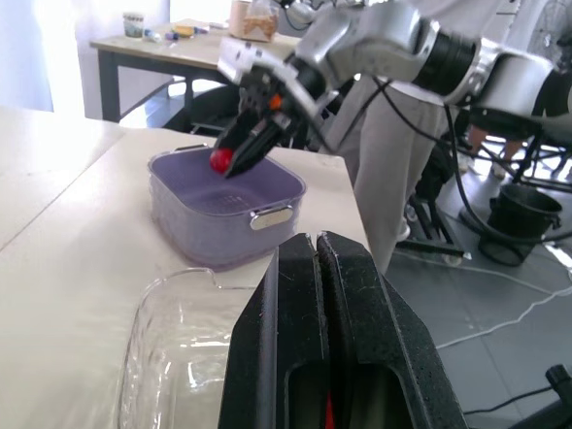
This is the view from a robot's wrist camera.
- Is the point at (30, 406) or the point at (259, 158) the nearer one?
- It looks like the point at (30, 406) is nearer.
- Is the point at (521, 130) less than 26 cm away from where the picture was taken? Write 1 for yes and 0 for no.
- 0
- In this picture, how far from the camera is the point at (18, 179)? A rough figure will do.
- Depth: 48 cm.
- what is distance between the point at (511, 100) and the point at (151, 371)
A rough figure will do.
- I'd say 38 cm.
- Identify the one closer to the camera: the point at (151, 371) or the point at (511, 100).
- The point at (151, 371), it seems.
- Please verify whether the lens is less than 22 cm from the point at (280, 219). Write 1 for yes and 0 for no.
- 0
